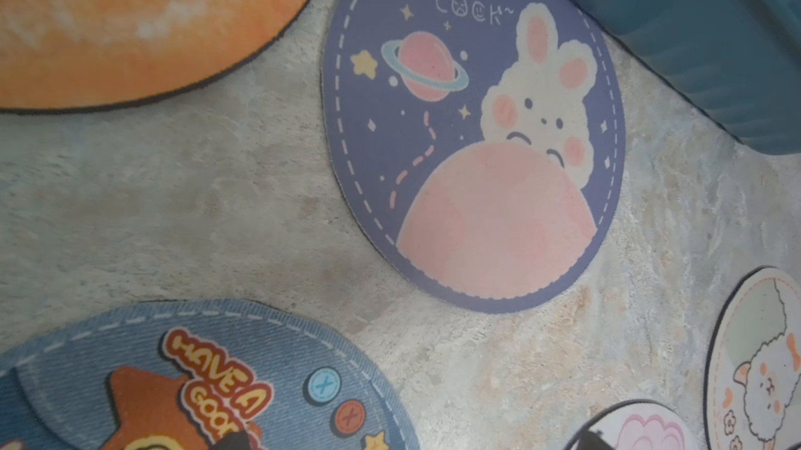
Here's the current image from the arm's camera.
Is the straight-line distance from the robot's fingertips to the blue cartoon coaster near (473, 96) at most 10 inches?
Yes

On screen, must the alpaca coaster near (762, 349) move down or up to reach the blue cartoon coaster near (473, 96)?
Up

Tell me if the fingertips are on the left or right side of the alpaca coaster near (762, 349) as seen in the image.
Left

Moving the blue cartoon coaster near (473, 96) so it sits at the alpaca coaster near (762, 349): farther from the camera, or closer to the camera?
Farther

